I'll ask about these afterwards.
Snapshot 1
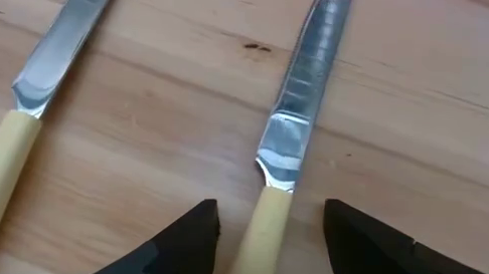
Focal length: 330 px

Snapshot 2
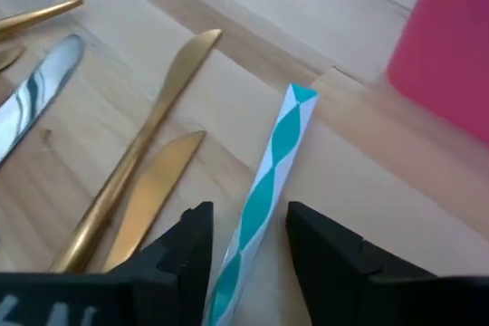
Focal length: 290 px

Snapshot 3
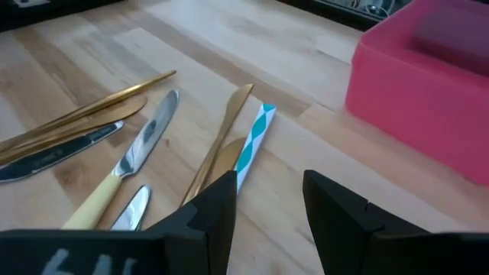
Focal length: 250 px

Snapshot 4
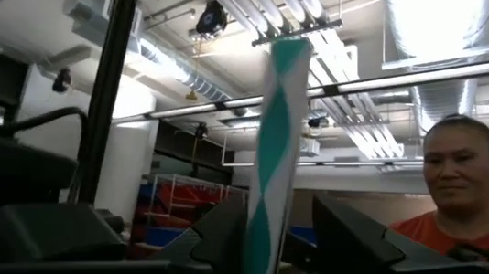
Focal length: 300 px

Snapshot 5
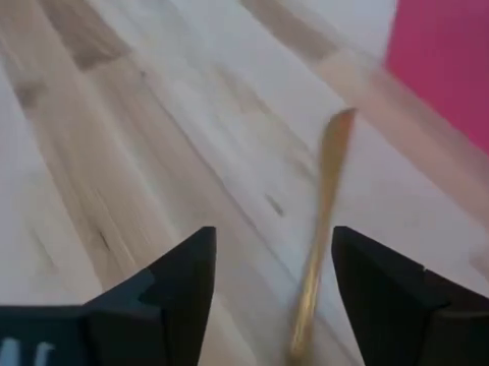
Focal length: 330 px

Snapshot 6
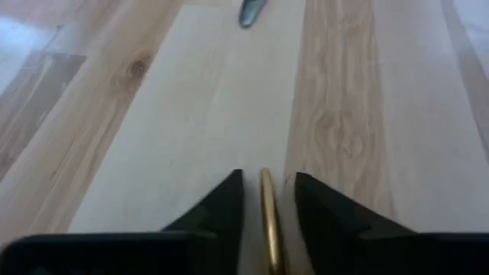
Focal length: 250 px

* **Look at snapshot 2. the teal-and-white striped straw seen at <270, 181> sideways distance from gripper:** Right: 0.008 m.
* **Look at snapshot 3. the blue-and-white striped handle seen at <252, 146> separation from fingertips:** 0.088 m.
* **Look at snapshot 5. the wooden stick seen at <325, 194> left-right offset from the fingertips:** Right: 0.033 m.
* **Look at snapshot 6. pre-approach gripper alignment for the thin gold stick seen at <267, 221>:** Left: 0.003 m; down: 0.001 m.
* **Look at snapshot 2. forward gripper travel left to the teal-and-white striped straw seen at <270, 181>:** 0.013 m.
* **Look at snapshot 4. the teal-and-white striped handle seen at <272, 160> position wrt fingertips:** Left: 0.005 m; up: 0.028 m; back: 0.026 m.
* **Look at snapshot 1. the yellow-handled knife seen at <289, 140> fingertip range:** 0.025 m.
